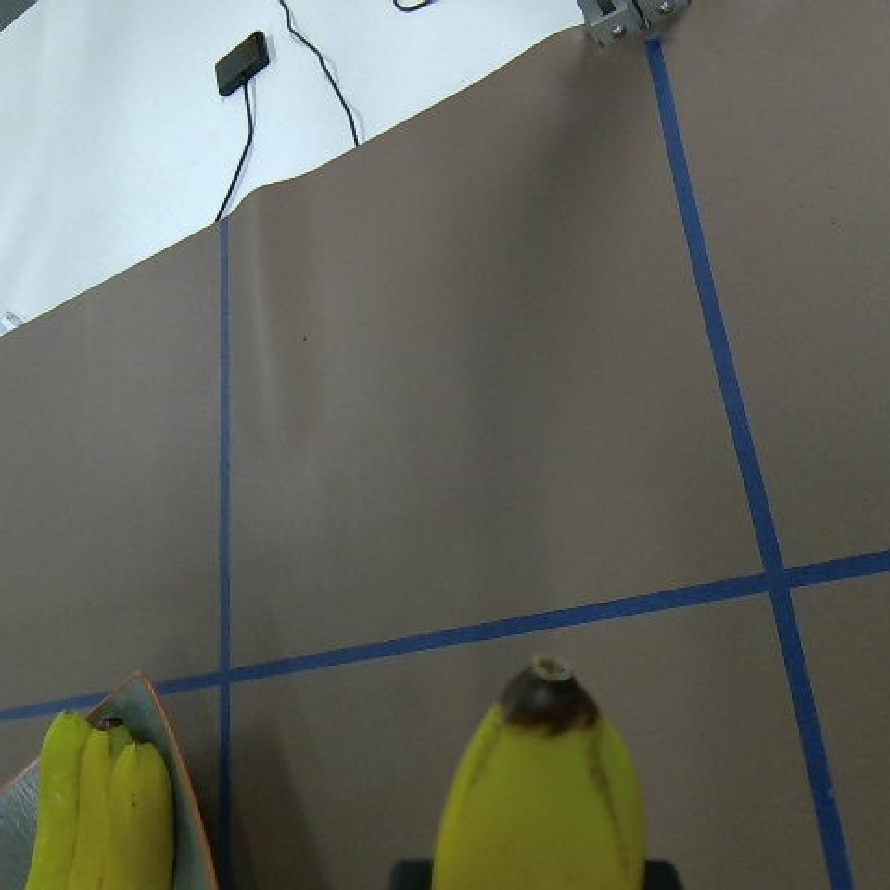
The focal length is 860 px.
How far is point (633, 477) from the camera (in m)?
0.499
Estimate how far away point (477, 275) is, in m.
0.597
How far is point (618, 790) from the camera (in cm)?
13.1
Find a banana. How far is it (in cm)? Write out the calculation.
Position in the image: (542, 811)
Endpoints: (457, 773), (635, 773)
Size in the image = 635 - 457 = 178 px
True size ~ 2.8 cm
Depth = focal length * true size / size in the image = 860 * 2.8 / 178 = 13.5 cm
